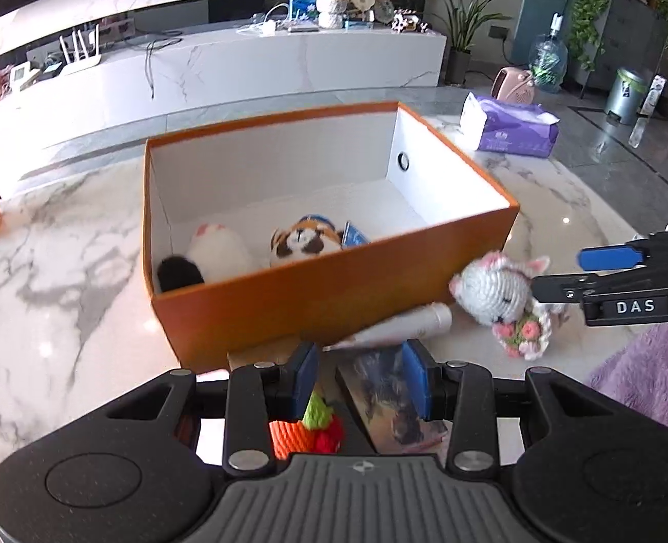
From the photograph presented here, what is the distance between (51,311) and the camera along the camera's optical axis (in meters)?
0.33

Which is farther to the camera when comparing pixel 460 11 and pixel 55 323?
pixel 460 11

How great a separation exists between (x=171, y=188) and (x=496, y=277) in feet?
1.09

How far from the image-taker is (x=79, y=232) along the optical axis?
0.41 meters

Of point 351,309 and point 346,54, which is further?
point 346,54

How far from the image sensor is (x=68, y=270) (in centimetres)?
36.7

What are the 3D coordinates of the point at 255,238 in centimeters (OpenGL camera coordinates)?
(-8.6, 3.6, -41.1)

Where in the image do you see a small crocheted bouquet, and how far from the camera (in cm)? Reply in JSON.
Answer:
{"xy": [525, 334], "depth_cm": 27.0}

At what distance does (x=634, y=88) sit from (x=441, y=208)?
2.68m

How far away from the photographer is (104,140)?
136.4 cm

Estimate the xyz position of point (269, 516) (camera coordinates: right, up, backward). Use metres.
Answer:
(-0.010, -0.036, -0.048)

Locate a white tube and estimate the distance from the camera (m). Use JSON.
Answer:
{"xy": [403, 322], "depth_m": 0.300}

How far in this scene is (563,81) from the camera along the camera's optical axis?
224.6 centimetres

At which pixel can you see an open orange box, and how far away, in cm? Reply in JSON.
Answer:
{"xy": [340, 273], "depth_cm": 25.5}

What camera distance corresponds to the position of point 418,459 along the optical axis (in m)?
0.06

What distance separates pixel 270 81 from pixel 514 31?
1.74 metres

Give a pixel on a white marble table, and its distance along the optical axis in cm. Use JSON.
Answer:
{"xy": [63, 243], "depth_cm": 39.6}

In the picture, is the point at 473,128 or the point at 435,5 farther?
the point at 435,5

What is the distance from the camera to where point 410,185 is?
0.45 m

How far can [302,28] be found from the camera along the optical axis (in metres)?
1.50

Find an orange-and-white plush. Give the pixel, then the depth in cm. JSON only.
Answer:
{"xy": [305, 240], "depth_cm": 31.7}

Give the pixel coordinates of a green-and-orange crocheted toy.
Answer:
(309, 422)

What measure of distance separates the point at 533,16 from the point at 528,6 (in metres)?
0.10
